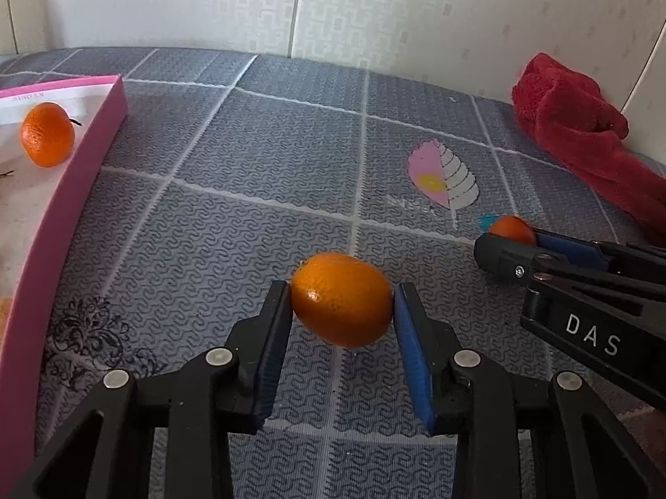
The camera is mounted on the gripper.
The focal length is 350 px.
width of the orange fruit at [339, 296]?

1.5 in

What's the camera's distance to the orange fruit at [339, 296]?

4.4 in

